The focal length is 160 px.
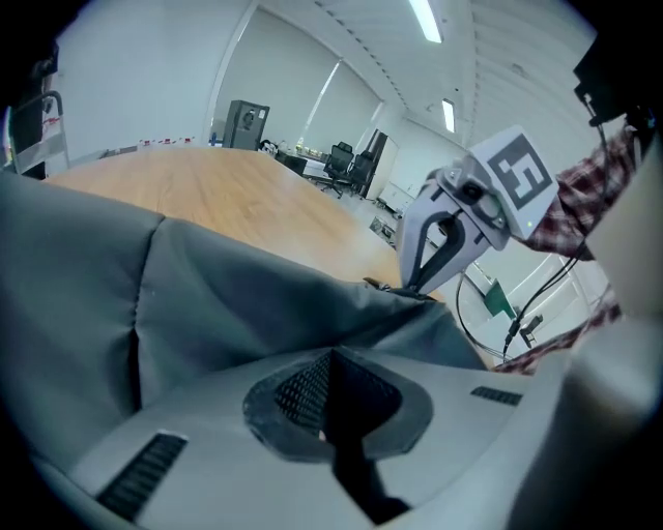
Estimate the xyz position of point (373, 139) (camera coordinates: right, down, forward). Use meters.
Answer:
(1.167, -3.453, 3.415)

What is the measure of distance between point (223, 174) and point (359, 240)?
333 millimetres

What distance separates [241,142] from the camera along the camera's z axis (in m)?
1.454

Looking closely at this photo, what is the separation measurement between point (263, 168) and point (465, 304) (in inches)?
138.56

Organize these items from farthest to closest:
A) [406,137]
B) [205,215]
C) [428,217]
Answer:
[406,137] → [205,215] → [428,217]

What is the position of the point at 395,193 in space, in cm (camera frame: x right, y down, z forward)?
(183.6, -210.2, 396.4)

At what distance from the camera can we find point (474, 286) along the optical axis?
10.602ft

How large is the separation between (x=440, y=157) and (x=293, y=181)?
4.948 metres

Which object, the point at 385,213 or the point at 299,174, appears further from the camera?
the point at 385,213

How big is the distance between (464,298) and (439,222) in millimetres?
3522

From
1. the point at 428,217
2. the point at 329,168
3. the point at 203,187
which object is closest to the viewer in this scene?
the point at 428,217

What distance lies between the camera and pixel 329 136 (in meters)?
2.951

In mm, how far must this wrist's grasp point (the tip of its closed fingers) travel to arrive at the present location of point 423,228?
133

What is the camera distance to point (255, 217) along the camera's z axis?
21.5cm

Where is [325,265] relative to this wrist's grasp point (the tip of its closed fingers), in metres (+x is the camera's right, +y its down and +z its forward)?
(-0.014, -0.056, 0.103)

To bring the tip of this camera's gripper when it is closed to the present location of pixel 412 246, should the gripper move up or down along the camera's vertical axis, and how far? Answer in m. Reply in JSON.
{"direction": "up", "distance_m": 0.075}

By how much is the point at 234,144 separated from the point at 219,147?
164.3cm

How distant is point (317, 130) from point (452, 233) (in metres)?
3.840

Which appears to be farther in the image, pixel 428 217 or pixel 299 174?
pixel 299 174

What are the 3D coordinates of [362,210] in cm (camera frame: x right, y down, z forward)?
(69.5, -123.5, 323.0)

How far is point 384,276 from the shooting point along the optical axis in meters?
0.264

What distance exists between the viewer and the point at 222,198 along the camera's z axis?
213mm

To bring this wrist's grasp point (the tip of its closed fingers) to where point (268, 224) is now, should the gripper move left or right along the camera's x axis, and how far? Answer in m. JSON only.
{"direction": "left", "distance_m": 0.098}

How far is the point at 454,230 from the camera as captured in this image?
5.54 inches

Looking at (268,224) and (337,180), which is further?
(337,180)

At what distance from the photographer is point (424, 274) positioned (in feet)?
0.504

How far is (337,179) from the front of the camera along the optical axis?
3.235 meters
